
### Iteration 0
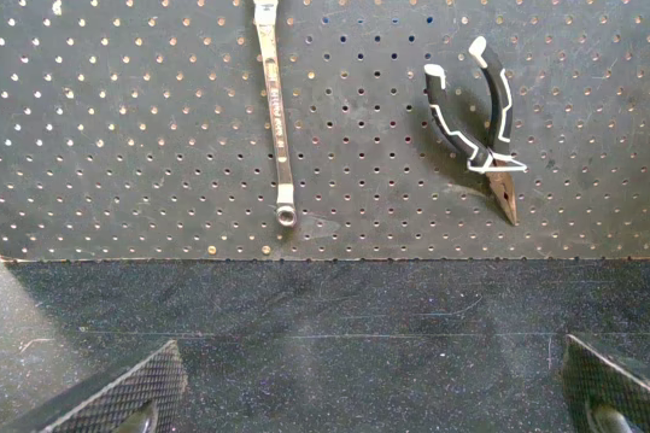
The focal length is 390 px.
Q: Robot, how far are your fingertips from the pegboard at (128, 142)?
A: Roughly 0.327 meters

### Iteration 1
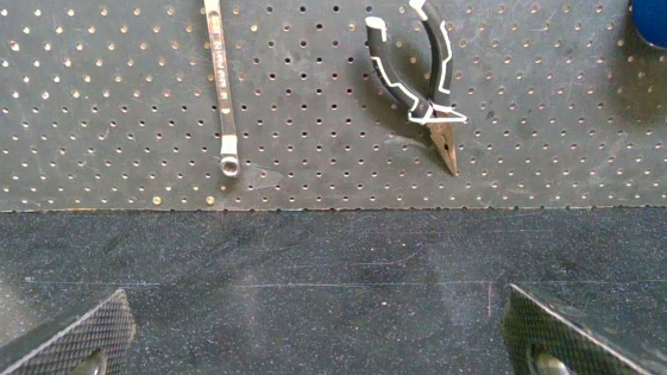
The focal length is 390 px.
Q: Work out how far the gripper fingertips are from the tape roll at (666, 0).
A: Roughly 0.351 meters
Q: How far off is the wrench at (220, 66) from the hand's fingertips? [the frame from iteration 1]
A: Roughly 0.262 meters

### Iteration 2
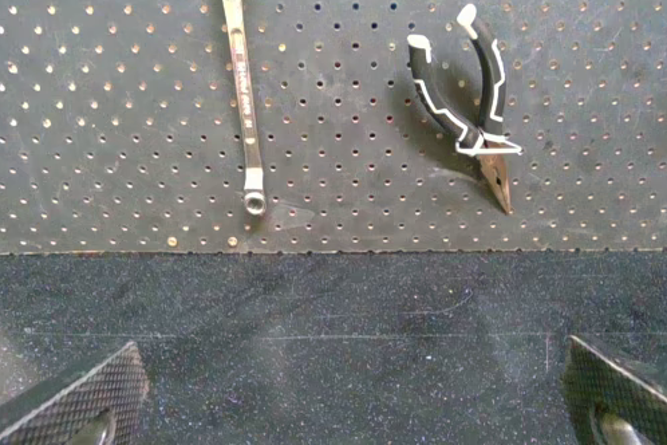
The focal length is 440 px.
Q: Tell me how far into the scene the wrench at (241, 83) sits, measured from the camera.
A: Roughly 0.315 meters
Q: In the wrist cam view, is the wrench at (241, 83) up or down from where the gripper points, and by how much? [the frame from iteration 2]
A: 0.012 meters up
